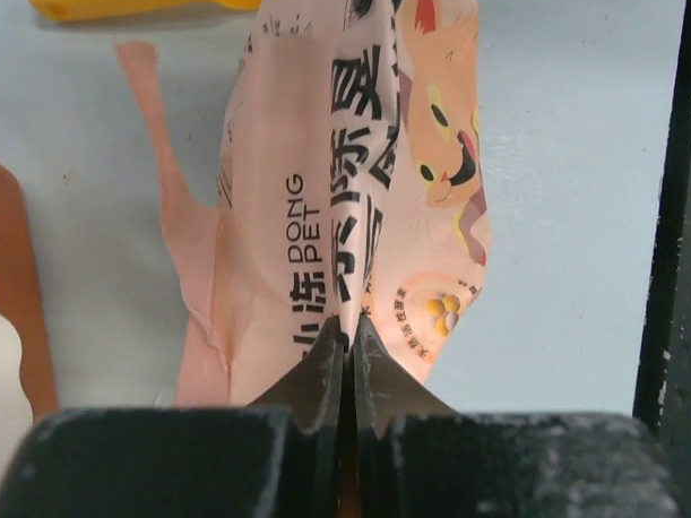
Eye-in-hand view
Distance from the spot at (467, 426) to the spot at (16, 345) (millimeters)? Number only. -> 213
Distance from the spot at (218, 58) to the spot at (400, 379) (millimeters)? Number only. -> 276
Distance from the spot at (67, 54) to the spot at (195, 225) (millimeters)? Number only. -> 189
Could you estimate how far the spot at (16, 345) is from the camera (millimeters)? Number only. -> 186
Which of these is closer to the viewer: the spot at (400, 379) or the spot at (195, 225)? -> spot at (400, 379)
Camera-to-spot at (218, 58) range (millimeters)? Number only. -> 294
